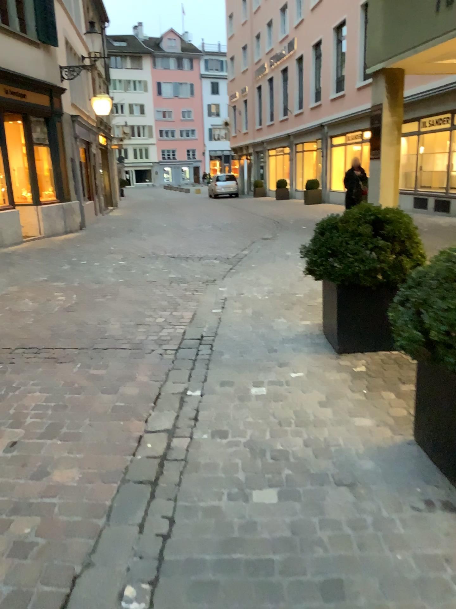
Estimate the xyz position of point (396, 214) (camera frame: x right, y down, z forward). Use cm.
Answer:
(119, -59, 352)

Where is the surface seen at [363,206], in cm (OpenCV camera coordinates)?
(99, -66, 363)

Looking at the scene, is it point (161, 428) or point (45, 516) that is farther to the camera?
point (161, 428)

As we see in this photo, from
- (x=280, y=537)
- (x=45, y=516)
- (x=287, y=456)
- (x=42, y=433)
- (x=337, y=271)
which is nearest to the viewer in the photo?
(x=280, y=537)

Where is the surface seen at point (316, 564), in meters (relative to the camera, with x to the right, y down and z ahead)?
(0.29, 0.88, 1.67)

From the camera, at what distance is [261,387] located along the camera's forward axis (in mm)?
3068

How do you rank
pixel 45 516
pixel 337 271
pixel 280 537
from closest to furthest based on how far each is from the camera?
pixel 280 537, pixel 45 516, pixel 337 271

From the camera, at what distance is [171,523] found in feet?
6.27

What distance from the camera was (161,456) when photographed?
2361 millimetres

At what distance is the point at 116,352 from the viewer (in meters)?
3.73

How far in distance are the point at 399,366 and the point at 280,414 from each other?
99 cm

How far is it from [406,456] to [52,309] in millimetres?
3726

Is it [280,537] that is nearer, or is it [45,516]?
[280,537]

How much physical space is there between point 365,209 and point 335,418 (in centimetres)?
166

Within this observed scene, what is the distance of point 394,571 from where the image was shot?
5.32 ft

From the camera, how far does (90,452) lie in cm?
239

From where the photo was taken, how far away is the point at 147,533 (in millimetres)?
1865

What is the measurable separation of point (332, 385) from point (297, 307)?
1798mm

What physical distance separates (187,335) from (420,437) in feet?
7.37

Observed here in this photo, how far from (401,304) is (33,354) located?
8.89 ft

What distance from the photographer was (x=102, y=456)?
7.73 feet

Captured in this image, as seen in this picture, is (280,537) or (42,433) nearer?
(280,537)

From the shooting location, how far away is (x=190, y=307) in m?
4.92
